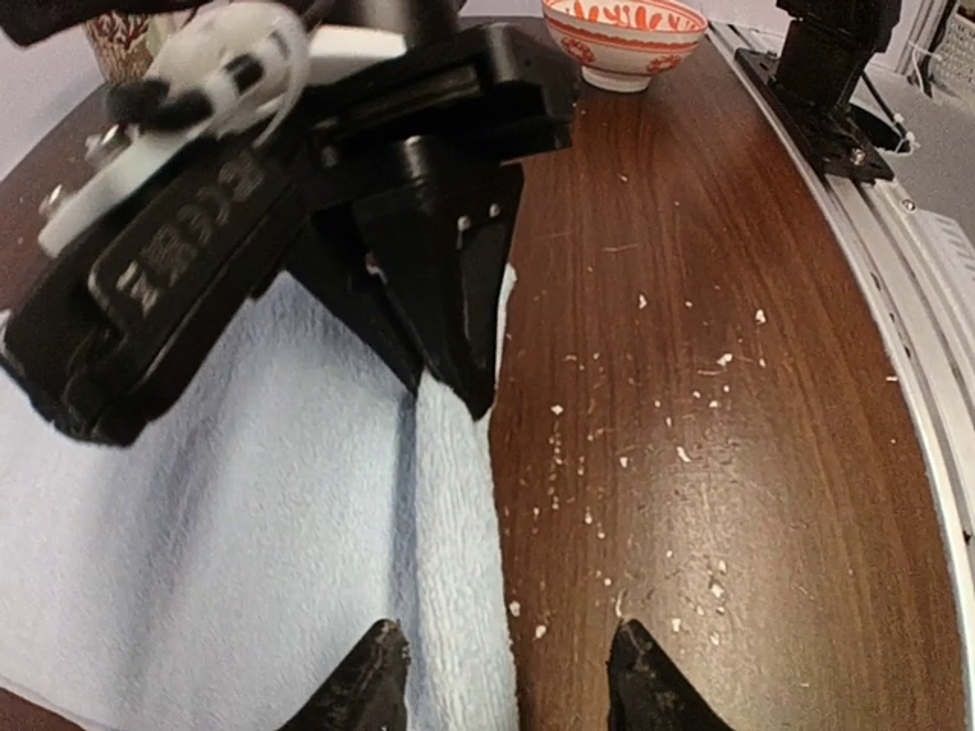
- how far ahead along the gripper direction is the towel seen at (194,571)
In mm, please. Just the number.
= 37
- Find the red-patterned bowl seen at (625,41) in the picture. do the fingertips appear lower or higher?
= lower
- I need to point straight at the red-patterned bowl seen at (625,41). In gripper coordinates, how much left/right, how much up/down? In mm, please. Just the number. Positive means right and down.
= [72, -167]
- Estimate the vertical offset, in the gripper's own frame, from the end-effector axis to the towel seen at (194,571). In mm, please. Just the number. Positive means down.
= 28
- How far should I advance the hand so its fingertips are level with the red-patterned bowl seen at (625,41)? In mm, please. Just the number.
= 256
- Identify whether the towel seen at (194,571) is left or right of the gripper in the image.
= left
